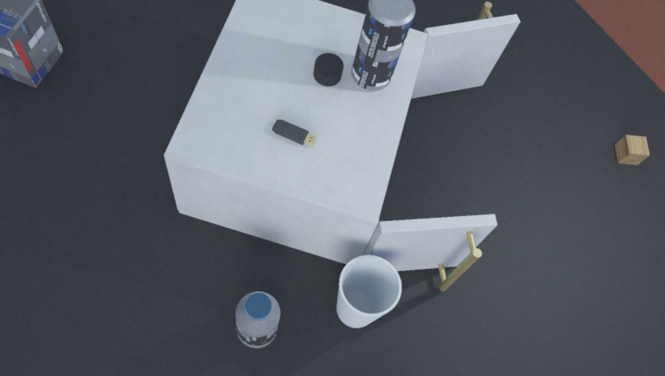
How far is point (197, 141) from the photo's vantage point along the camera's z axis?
0.734 meters

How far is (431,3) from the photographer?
1088 millimetres

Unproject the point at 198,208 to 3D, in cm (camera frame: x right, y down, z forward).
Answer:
(-18.0, 2.8, 83.2)

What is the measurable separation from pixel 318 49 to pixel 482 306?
1.365 feet

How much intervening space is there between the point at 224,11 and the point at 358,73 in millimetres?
359

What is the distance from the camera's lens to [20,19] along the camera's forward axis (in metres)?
0.830

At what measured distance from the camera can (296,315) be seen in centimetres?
82.3

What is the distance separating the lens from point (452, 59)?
0.919 metres

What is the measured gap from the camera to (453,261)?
2.800 ft

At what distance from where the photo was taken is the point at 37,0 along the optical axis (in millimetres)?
847

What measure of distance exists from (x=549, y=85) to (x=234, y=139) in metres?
0.578

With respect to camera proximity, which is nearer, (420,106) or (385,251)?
(385,251)

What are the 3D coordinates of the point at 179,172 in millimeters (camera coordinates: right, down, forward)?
(-183, -18, 744)

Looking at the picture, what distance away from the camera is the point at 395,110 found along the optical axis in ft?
2.584

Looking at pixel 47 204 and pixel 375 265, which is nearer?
pixel 375 265

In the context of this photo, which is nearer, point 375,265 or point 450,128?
point 375,265

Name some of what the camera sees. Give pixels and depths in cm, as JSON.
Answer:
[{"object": "cap", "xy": [328, 69], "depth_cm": 77.6}, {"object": "plug", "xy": [293, 132], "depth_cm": 74.6}, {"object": "can", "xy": [381, 42], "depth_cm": 70.6}, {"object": "bottle", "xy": [257, 319], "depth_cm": 70.5}]

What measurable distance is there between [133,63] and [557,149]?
0.678 m
